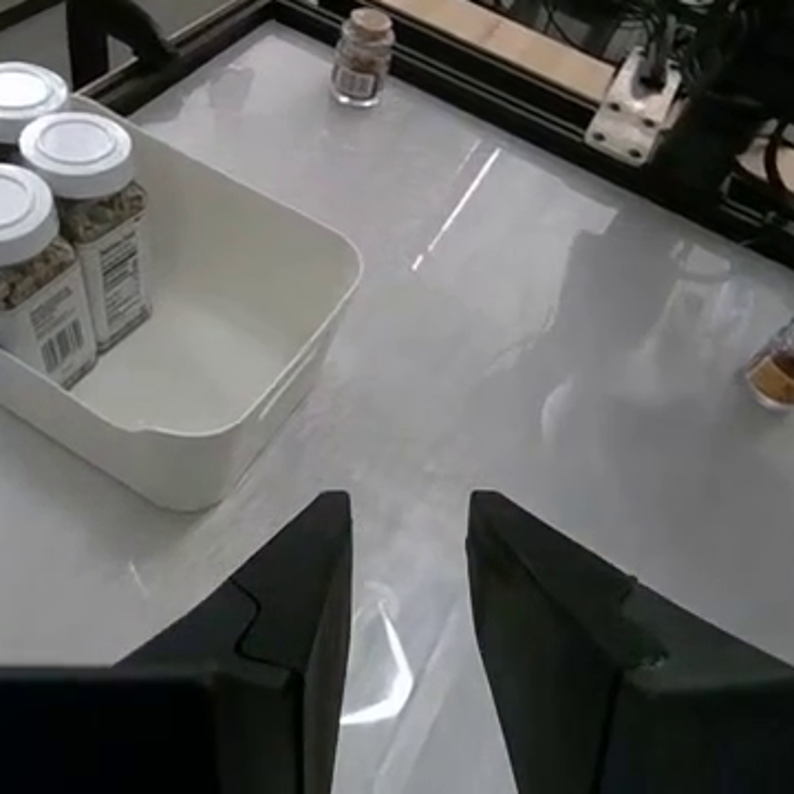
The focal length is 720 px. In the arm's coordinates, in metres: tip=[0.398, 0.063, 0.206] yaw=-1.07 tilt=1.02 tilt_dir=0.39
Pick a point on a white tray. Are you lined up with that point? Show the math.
White tray: at (186, 398)
Going straight down, the gripper lands at: (284, 785)
Error right in the image ≈ -0.059 m
Error up in the image ≈ 0.170 m
Image right, in the arm's axes = (cos(yaw), sin(yaw)) = (cos(-1.07), sin(-1.07)) = (0.480, -0.877)
Image up, in the arm's axes = (-sin(yaw), cos(yaw)) = (0.877, 0.480)
Move = error right · image right + error up · image up = -0.059 · (0.480, -0.877) + 0.170 · (0.877, 0.480) = (0.121, 0.133) m
Target = tip + move = (0.398, 0.063) + (0.121, 0.133) = (0.519, 0.196) m
Distance to move = √(0.121² + 0.133²) = 0.180 m
Lined up (within 0.02 m)? 0.180 ≥ 0.02, so no
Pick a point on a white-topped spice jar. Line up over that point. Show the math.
White-topped spice jar: at (16, 91)
Going straight down, the gripper lands at: (284, 785)
Error right in the image ≈ -0.140 m
Error up in the image ≈ 0.238 m
Image right, in the arm's axes = (cos(yaw), sin(yaw)) = (cos(-1.07), sin(-1.07)) = (0.480, -0.877)
Image up, in the arm's axes = (-sin(yaw), cos(yaw)) = (0.877, 0.480)
Move = error right · image right + error up · image up = -0.140 · (0.480, -0.877) + 0.238 · (0.877, 0.480) = (0.142, 0.237) m
Target = tip + move = (0.398, 0.063) + (0.142, 0.237) = (0.540, 0.300) m
Distance to move = √(0.142² + 0.237²) = 0.276 m
Lined up before moving (within 0.02 m)? 0.276 ≥ 0.02, so no
